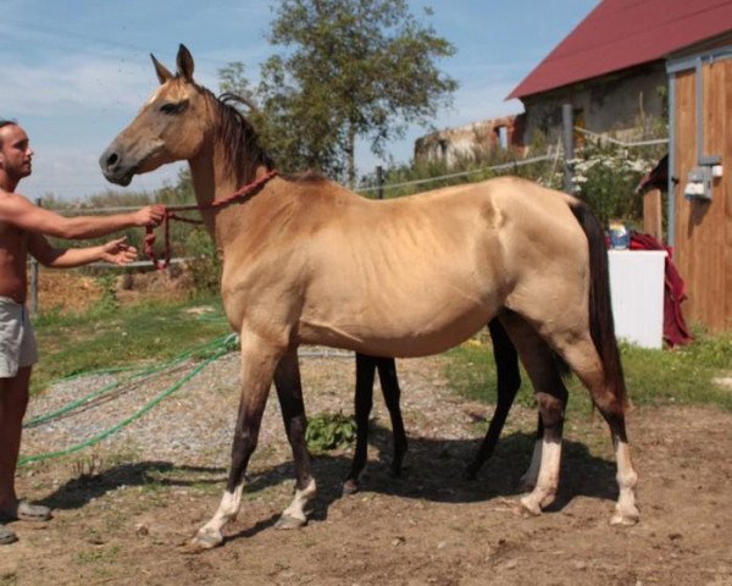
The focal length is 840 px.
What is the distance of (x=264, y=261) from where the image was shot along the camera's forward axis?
13.9ft

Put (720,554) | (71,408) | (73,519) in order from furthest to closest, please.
(71,408), (73,519), (720,554)

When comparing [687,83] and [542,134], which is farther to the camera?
[542,134]

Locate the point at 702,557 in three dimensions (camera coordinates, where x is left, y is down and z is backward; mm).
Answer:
(-1526, 1199, -3816)

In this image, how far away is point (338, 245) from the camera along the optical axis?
427 cm

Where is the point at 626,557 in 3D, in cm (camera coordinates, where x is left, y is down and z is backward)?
(-119, 121, -384)

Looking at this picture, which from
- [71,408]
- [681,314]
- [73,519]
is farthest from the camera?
[681,314]

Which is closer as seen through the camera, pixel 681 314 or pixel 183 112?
pixel 183 112

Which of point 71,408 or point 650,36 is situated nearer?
point 71,408

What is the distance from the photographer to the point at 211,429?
6.19 m

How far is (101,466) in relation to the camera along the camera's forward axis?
545 cm

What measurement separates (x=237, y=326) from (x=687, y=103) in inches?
258

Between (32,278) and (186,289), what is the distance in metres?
2.58

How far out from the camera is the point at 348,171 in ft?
66.7

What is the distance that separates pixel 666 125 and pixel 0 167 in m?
15.1

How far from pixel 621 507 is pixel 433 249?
5.39 ft

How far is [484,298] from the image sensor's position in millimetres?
4230

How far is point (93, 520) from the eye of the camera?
14.9ft

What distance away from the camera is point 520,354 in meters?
4.77

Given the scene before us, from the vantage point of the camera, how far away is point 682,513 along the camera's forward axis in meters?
4.40

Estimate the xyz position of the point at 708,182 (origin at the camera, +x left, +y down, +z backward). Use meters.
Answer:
(-3.51, -1.13, -8.62)

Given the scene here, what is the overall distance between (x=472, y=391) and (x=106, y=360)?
13.5ft

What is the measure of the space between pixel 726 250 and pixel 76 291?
459 inches
